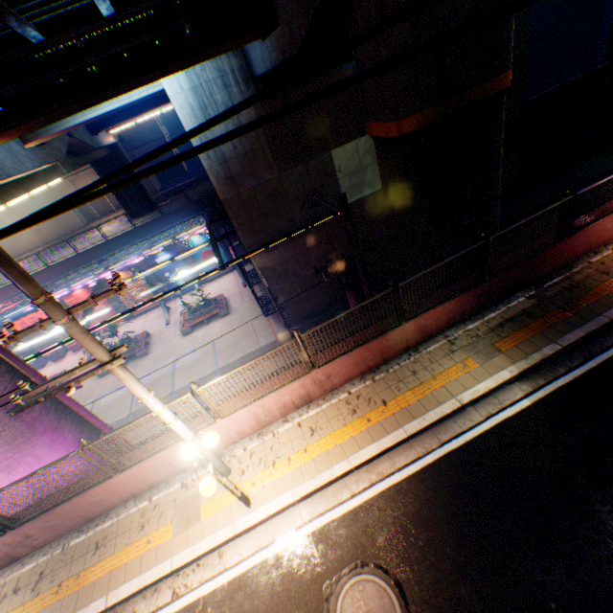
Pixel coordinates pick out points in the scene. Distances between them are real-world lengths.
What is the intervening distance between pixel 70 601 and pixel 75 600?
0.12 m

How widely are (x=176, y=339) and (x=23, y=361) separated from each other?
16686 mm

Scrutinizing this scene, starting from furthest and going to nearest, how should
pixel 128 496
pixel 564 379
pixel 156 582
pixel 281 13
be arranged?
pixel 281 13 > pixel 128 496 > pixel 564 379 > pixel 156 582

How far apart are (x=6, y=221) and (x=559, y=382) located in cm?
5534

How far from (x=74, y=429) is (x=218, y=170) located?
11886 millimetres

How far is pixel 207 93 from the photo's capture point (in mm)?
13086

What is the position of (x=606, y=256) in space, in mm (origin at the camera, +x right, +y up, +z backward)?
(8465, 1418, -8641)

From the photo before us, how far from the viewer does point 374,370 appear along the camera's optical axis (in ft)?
26.9

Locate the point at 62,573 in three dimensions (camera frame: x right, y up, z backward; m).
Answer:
(-5.38, -5.89, -6.77)

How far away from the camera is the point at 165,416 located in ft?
18.9

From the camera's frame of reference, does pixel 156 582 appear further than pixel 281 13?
No

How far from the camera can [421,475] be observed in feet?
20.2

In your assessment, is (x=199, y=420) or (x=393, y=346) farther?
(x=393, y=346)

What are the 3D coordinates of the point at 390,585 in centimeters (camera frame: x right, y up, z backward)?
(139, -463, -508)

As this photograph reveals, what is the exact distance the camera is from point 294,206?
55.0 ft

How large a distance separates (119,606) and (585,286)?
13.0 meters

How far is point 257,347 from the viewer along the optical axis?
2008 cm

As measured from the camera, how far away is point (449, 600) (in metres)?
4.74

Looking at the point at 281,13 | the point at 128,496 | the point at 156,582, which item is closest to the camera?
the point at 156,582

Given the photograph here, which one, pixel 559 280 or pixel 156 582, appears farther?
pixel 559 280

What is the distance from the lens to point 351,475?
657 cm

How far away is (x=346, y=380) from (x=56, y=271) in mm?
27775

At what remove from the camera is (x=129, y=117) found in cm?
2127
